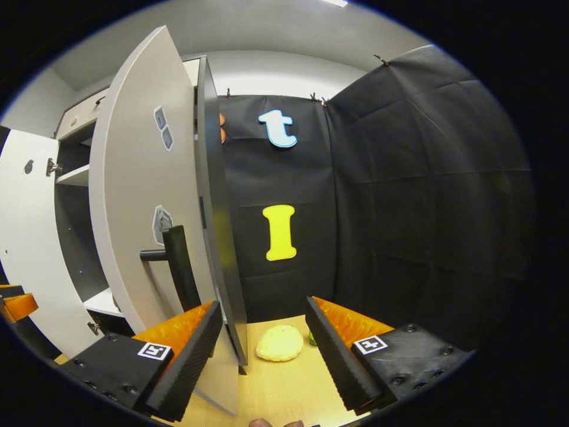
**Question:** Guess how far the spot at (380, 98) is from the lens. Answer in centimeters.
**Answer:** 65.8

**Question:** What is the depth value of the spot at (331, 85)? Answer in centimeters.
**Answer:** 117.2

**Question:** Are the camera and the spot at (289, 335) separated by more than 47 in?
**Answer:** No

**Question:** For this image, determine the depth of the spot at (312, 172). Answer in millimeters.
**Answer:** 1085

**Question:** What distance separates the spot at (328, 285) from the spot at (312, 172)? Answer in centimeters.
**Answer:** 80.9

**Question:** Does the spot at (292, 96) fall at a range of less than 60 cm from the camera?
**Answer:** No

